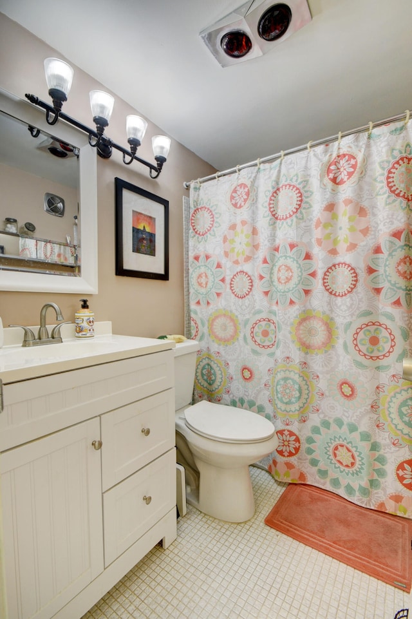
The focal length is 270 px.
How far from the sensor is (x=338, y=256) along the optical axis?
4.73ft

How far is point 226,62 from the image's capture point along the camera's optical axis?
1.30 metres

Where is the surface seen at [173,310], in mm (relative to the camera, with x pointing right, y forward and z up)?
(-232, 1929, -5)

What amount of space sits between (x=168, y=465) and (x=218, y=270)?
3.90 feet

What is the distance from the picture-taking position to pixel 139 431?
1026mm

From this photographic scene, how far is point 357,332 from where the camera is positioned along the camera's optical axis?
1403 mm

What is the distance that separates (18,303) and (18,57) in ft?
3.37

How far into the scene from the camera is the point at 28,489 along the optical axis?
720mm

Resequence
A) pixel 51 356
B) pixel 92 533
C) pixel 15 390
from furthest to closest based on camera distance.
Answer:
pixel 51 356 > pixel 92 533 > pixel 15 390

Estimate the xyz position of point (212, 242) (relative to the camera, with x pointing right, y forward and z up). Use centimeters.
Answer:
(4, 188, 46)

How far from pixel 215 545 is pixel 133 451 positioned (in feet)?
2.11

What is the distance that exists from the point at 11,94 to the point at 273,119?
1415 mm

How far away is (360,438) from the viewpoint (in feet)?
4.61

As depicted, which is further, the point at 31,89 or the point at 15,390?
the point at 31,89

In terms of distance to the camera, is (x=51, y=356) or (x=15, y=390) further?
(x=51, y=356)

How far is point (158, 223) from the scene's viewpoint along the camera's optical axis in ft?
5.86

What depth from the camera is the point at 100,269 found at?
1.46 meters

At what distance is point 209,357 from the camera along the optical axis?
6.24ft

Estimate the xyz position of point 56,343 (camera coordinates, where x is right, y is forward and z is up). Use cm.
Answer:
(-66, 119, -15)

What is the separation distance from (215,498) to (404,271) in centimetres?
145

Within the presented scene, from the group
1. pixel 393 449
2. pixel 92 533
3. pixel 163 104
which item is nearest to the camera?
pixel 92 533

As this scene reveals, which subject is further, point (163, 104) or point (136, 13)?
point (163, 104)

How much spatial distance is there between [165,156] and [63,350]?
1239mm
